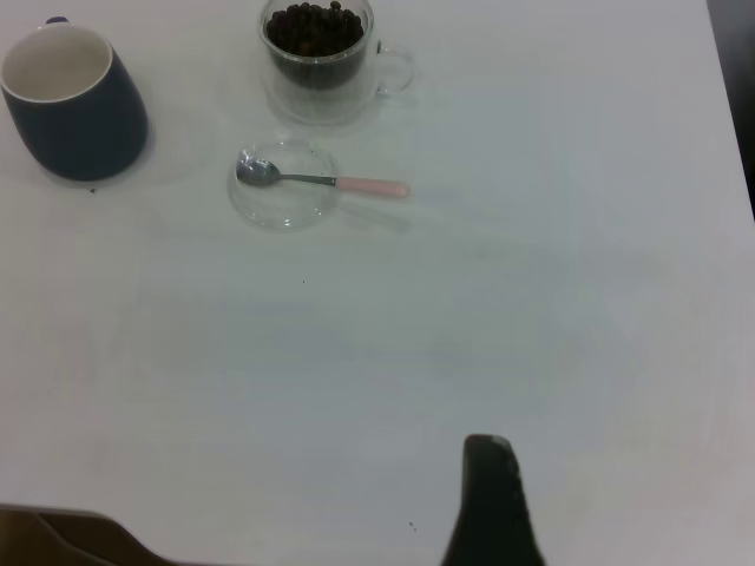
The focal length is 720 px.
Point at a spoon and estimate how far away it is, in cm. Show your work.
Position in the image: (255, 171)
Opposite edges: (236, 166), (391, 196)
Apparent size = √((391 − 236)² + (196 − 166)²) = 158 px
Physical size ≈ 12.4 cm
Distance from the camera = focal length × physical size ÷ apparent size = 720 × 12.4 ÷ 158 = 56.5 cm
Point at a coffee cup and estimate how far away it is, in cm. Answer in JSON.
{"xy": [74, 103], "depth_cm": 49.2}
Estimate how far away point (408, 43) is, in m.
0.636
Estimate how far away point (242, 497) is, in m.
0.449
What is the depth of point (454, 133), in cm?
58.8
